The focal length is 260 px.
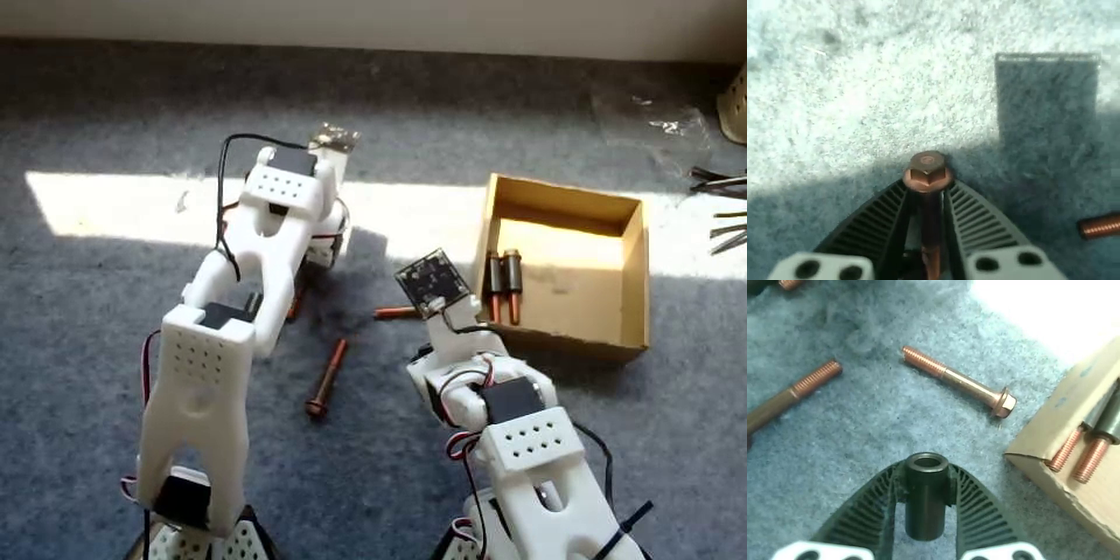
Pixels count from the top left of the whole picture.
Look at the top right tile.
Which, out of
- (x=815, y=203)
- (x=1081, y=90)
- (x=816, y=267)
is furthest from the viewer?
(x=815, y=203)

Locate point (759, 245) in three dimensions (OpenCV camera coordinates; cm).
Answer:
(-9.1, 5.4, 13.6)

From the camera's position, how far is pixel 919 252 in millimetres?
132

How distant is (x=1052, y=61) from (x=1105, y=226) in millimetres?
80

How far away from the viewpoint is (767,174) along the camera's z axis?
4.67 inches

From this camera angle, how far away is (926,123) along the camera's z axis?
0.347ft

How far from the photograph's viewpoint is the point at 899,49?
95mm

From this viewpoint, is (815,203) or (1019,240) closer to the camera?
(1019,240)

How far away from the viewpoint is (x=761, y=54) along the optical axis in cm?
9.8

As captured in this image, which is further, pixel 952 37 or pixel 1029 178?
pixel 1029 178

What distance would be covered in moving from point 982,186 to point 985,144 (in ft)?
0.067

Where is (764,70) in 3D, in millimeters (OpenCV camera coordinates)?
(-64, -27, 100)

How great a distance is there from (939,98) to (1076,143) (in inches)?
2.28

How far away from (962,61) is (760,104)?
0.082 m

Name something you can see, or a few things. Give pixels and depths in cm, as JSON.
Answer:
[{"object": "loose bolt", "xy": [1100, 226], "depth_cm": 12.0}, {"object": "copper bolt", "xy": [928, 174], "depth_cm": 10.4}]

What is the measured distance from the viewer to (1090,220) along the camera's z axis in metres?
0.122

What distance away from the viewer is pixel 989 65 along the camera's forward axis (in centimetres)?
9.6

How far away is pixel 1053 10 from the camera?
0.088 metres
